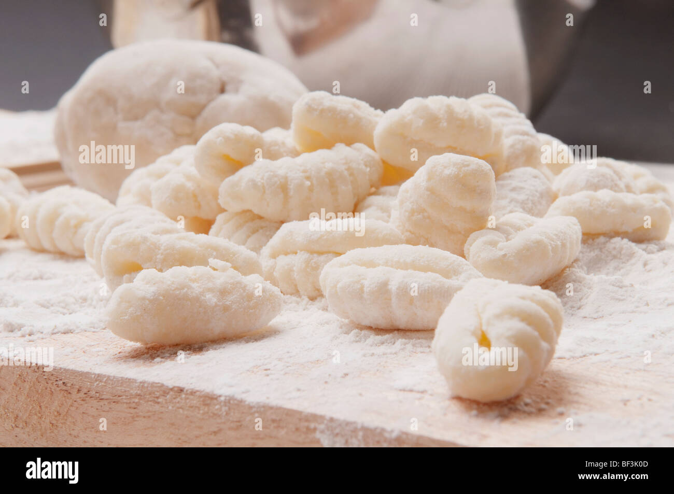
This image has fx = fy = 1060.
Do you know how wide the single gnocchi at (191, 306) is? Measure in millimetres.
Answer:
15mm.
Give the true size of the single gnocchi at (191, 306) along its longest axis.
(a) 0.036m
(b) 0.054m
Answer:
(a) 0.036m
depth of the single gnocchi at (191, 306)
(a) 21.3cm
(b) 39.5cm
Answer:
(a) 21.3cm
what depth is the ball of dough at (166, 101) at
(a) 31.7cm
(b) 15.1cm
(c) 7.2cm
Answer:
(a) 31.7cm
